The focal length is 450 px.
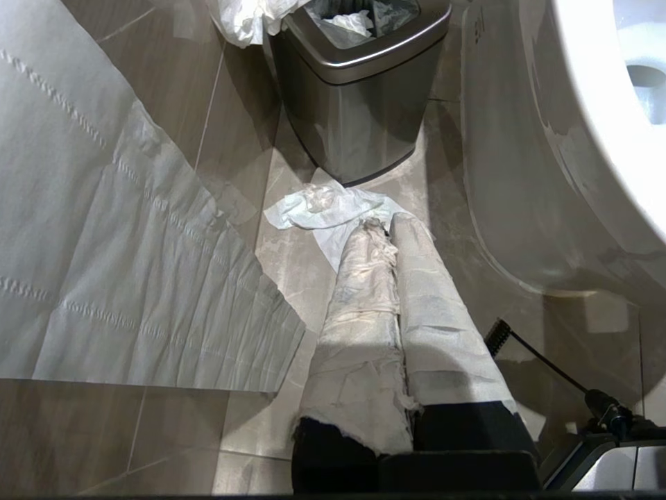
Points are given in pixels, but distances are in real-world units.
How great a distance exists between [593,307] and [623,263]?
1.191ft

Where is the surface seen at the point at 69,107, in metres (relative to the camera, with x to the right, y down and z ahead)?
(-0.074, -0.040, 0.129)

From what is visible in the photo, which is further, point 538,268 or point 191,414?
point 538,268

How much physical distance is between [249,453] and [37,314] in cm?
57.5

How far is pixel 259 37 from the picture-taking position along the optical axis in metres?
0.475

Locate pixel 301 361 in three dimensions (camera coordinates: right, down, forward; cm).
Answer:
(-4.8, 16.6, 67.4)

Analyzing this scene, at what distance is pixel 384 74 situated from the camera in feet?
1.660

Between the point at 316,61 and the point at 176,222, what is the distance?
12.94 inches

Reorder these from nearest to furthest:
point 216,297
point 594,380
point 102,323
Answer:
point 102,323
point 216,297
point 594,380

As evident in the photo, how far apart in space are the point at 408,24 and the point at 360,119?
12.7 centimetres

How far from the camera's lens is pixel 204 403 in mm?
552

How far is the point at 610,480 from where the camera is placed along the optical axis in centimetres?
38.2

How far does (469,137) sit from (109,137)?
0.652 m

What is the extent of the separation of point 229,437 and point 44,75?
0.614m

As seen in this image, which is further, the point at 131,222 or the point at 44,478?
the point at 44,478

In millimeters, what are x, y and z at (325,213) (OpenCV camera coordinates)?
(-12, -58, 727)

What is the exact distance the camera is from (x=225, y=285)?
11.50 inches

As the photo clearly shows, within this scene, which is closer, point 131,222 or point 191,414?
point 131,222

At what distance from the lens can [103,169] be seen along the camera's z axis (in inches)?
5.86

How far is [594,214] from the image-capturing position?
34.9 centimetres

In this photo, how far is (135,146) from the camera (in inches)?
6.52

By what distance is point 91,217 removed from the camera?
0.147 meters

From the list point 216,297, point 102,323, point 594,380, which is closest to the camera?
point 102,323
